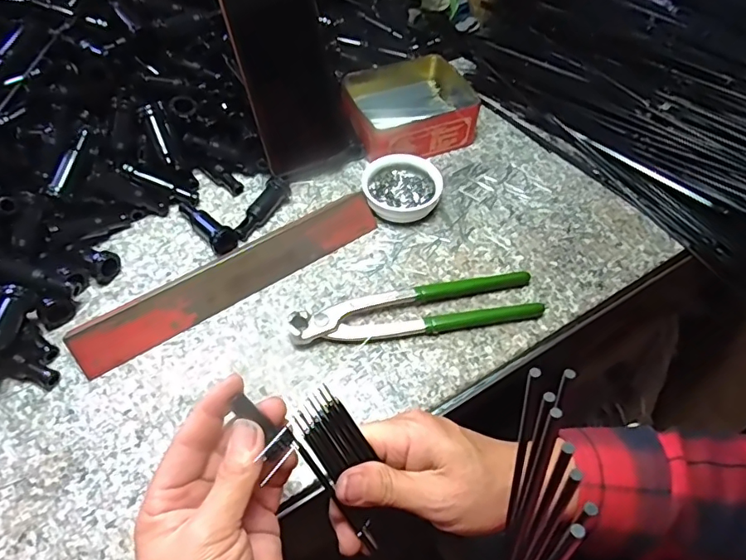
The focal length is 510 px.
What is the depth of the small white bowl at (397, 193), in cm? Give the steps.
Edges: (361, 187), (443, 187)
Physical size: about 7.6 cm
Apparent size = 443 - 361 = 82 px
Depth = focal length * physical size / apparent size = 510 * 7.6 / 82 = 47.3 cm
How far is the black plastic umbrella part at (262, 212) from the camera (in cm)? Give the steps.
Edges: (284, 180), (240, 240)
Physical size: about 6.7 cm
Apparent size = sqrt((284 - 240)^2 + (240 - 180)^2) = 74 px
Depth = focal length * physical size / apparent size = 510 * 6.7 / 74 = 46.2 cm
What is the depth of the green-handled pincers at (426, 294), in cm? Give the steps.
Edges: (292, 342), (541, 304)
Physical size: about 19.8 cm
Apparent size = sqrt((541 - 292)^2 + (342 - 304)^2) = 252 px
Depth = focal length * physical size / apparent size = 510 * 19.8 / 252 = 40.1 cm
